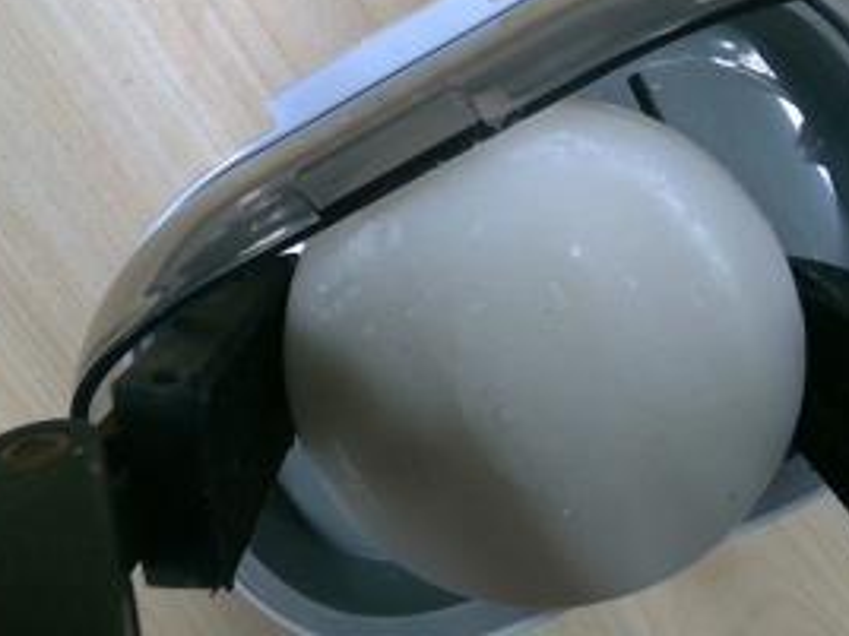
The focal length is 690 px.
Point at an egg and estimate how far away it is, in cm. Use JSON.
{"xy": [540, 352], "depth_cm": 7.5}
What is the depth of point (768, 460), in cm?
8.0
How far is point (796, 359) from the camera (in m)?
0.080
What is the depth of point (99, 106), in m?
0.143
